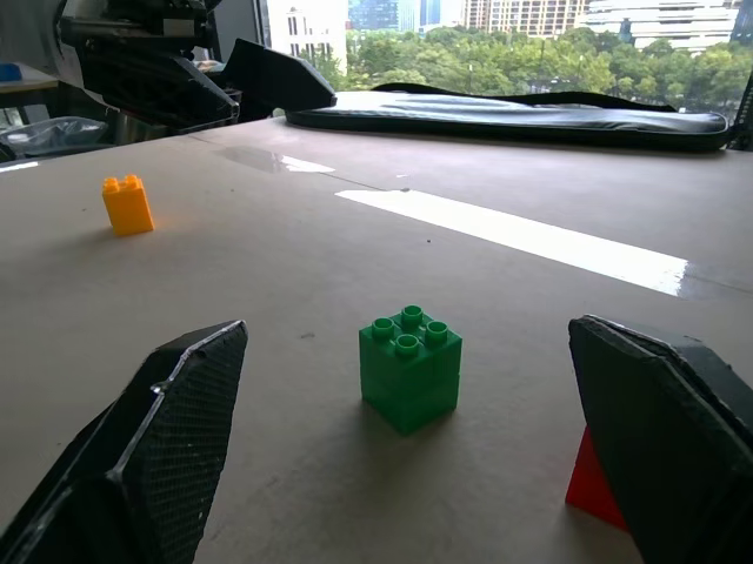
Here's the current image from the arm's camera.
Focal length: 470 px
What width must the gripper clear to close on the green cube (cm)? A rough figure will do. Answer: About 4 centimeters
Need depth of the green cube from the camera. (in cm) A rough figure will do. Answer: About 18 centimeters
